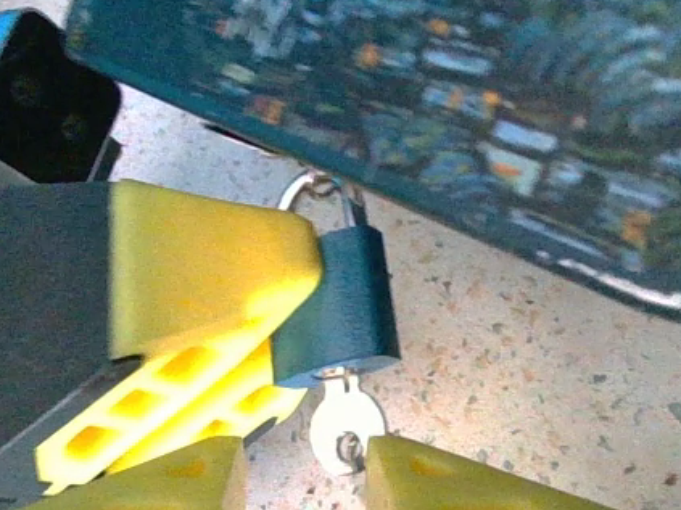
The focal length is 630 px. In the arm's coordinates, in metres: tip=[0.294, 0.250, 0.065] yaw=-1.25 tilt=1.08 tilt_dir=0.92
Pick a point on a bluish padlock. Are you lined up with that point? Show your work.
Bluish padlock: pixel (345, 327)
Where the gripper would land if it went straight down: (504, 465)
Gap right in the image ≈ -0.001 m
Gap up in the image ≈ 0.022 m
Image right, in the arm's axes = (cos(yaw), sin(yaw)) = (cos(-1.25), sin(-1.25)) = (0.315, -0.949)
Image up, in the arm's axes = (-sin(yaw), cos(yaw)) = (0.949, 0.315)
Move = gap right × image right + gap up × image up = -0.001 × (0.315, -0.949) + 0.022 × (0.949, 0.315) = (0.021, 0.008) m
Goal = tip + move = (0.294, 0.250) + (0.021, 0.008) = (0.315, 0.258) m
Distance to move = √(0.021² + 0.008²) = 0.022 m
Lined up (within 0.02 m)? 0.022 ≥ 0.02, so no
